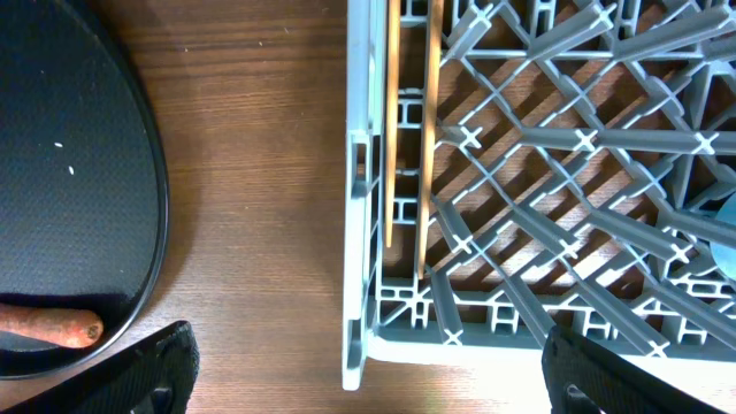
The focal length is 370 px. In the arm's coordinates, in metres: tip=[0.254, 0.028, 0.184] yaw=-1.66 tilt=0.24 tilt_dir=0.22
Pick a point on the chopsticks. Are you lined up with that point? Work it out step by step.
Chopsticks: pixel (429, 115)
Going straight down, the gripper lands at: (384, 208)
Offset right in the picture ≈ 0.029 m
Offset up in the picture ≈ 0.063 m
Picture right, in the arm's axes = (cos(yaw), sin(yaw)) = (cos(-1.66), sin(-1.66)) = (-0.089, -0.996)
Picture up, in the arm's axes = (-sin(yaw), cos(yaw)) = (0.996, -0.089)
Move = offset right * picture right + offset up * picture up = 0.029 * (-0.089, -0.996) + 0.063 * (0.996, -0.089) = (0.060, -0.034) m
Goal = tip + move = (0.254, 0.028) + (0.060, -0.034) = (0.314, -0.006) m
Length of the move = sqrt(0.060^2 + (-0.034)^2) = 0.069 m
Lined up (within 0.02 m)? 0.069 >= 0.02, so no
